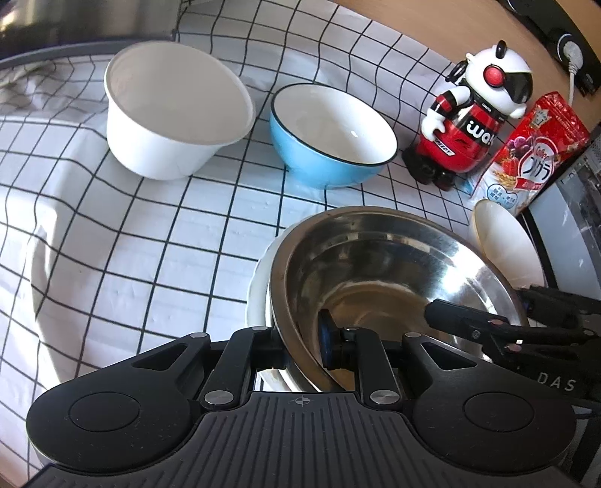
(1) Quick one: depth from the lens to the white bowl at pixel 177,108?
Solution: 0.248m
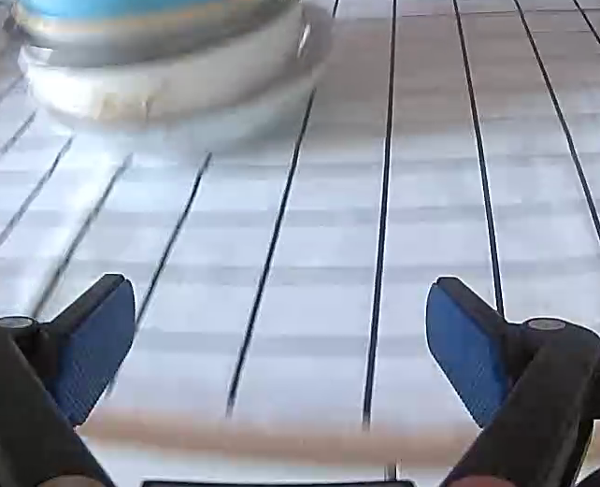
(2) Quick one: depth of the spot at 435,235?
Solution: 0.300m
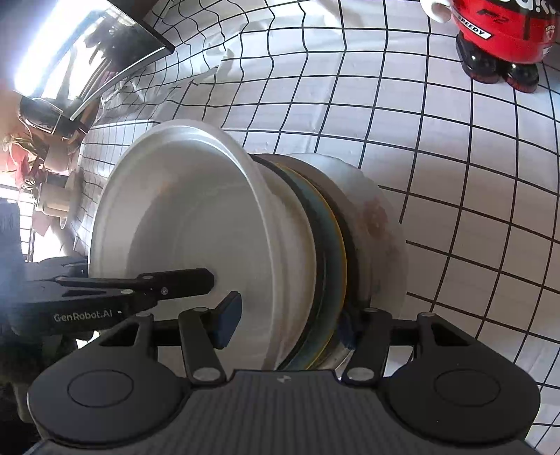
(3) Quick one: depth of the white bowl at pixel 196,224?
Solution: 0.157m
